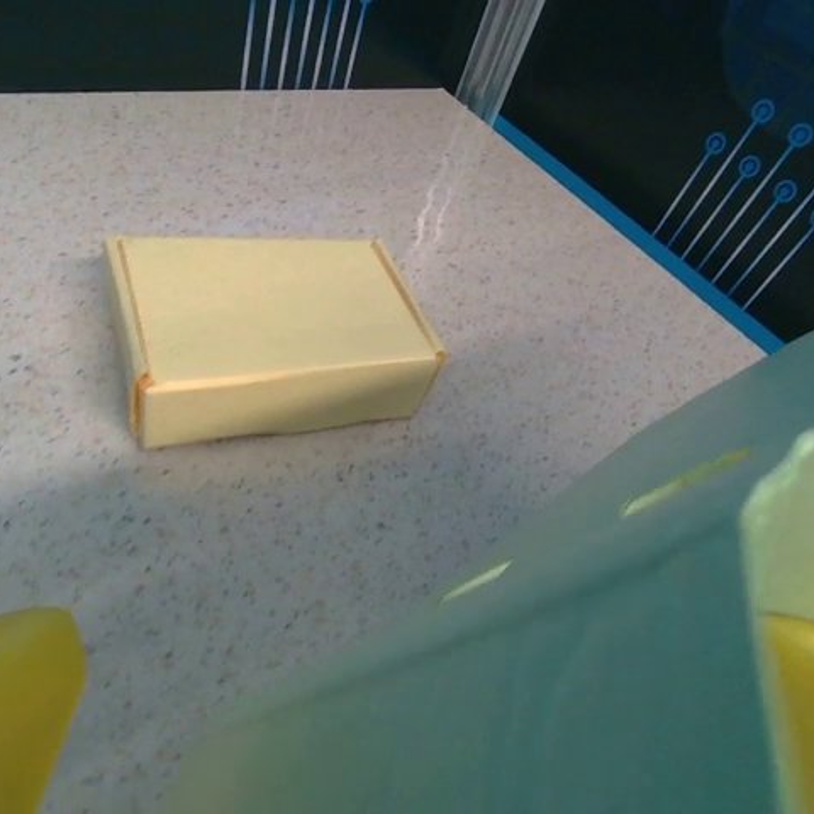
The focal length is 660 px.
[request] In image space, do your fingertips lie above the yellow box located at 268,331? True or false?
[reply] False.
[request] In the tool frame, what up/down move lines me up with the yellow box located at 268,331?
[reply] Down by 39 mm.
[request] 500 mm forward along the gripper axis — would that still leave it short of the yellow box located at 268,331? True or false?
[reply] False.
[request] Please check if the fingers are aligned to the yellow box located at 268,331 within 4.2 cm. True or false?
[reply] False.
